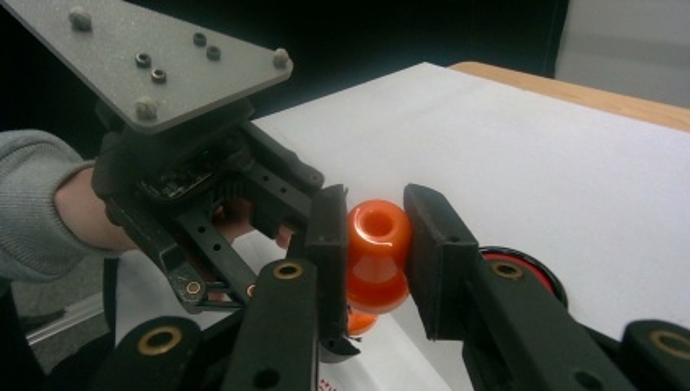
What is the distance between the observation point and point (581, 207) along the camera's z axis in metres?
0.269

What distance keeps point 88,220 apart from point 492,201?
277mm

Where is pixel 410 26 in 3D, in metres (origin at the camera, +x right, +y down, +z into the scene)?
(0.156, -0.394, 0.826)

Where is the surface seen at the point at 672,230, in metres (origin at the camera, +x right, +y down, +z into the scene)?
(0.224, 0.024, 0.239)

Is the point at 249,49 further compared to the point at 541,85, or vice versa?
the point at 541,85

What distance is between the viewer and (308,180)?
0.173 metres

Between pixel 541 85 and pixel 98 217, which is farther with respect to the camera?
pixel 541 85

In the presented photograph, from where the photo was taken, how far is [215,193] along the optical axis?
15.9 centimetres

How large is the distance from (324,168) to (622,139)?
290 millimetres

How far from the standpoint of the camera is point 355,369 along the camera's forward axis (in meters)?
0.195

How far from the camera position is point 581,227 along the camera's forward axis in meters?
0.253

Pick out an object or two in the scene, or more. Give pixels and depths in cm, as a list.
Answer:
- orange stamp handle (378,259): 9.1 cm

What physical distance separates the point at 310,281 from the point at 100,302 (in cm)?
141.5

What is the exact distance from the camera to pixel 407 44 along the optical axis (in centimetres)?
84.3

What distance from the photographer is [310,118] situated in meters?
0.485

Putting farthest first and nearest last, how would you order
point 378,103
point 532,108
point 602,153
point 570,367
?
point 378,103
point 532,108
point 602,153
point 570,367

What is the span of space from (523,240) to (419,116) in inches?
9.08

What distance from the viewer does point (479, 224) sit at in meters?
0.272
